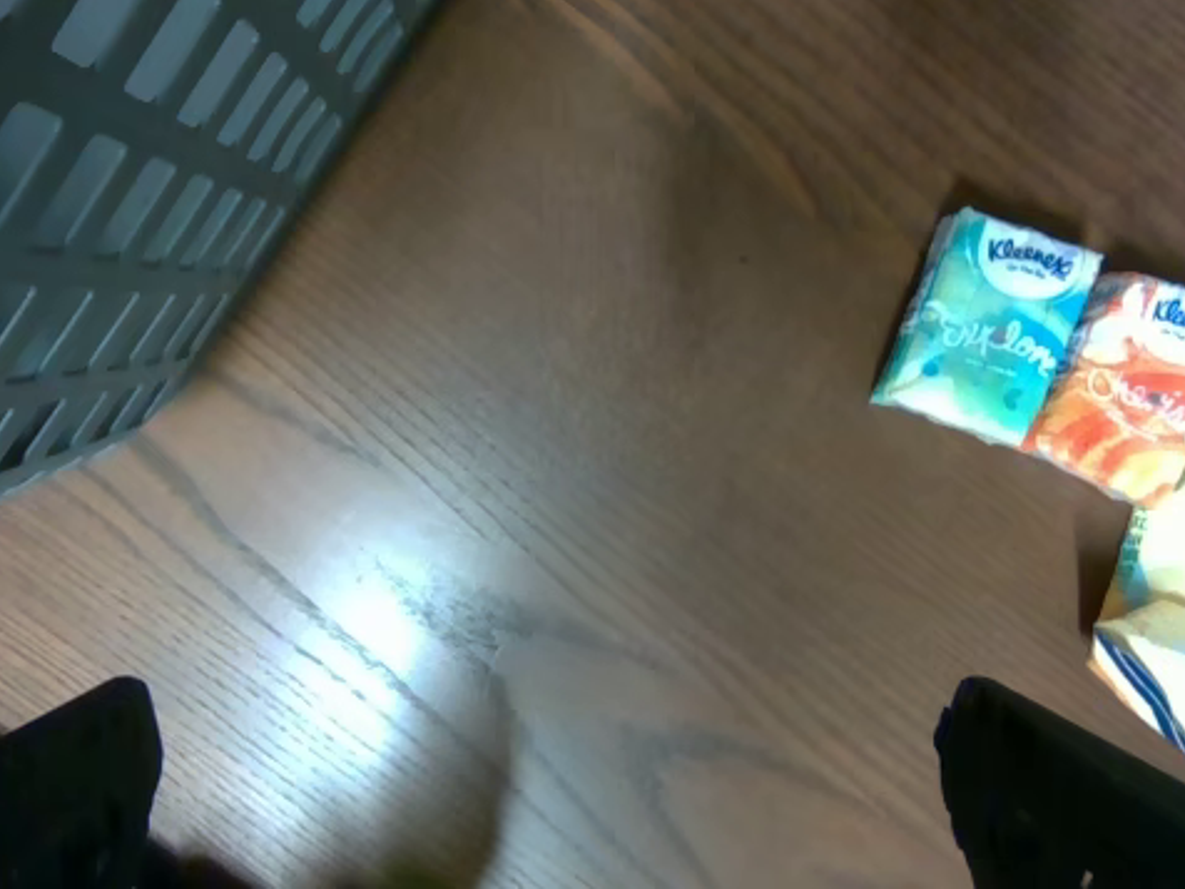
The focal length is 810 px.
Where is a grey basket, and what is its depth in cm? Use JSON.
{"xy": [33, 158], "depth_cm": 15.4}
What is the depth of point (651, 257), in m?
0.32
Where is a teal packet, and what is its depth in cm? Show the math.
Location: (1009, 280)
Opposite edges: (951, 425), (1022, 228)
Apparent size = sqrt((1022 - 951)^2 + (425 - 228)^2) = 209 px
True size: about 7.3 cm
Distance from the camera = focal length * true size / apparent size = 810 * 7.3 / 209 = 28.3 cm
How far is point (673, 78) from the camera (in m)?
0.31
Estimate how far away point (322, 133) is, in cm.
28.4
